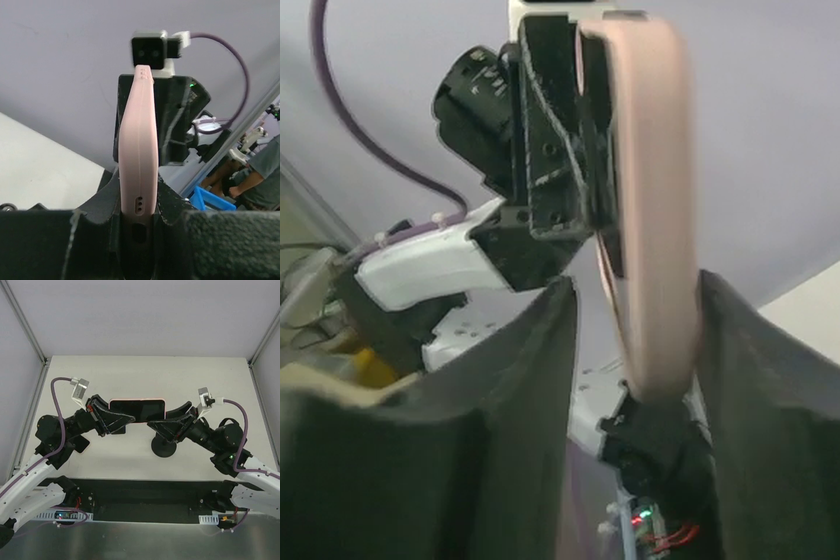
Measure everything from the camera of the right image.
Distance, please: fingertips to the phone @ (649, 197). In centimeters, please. 5.4 cm
